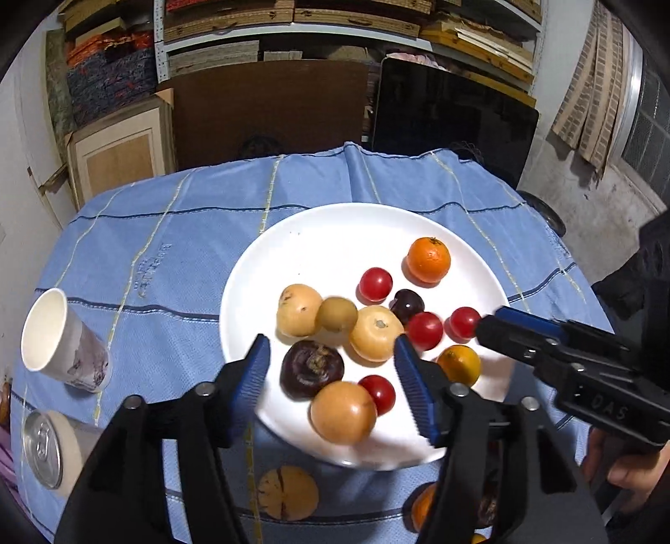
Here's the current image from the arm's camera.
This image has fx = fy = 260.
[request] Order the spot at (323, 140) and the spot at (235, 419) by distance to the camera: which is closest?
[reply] The spot at (235, 419) is the nearer one.
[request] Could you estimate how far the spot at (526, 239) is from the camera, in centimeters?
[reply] Maybe 32.0 cm.
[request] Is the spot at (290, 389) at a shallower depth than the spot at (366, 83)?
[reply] Yes.
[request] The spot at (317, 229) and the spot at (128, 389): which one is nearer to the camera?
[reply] The spot at (128, 389) is nearer.
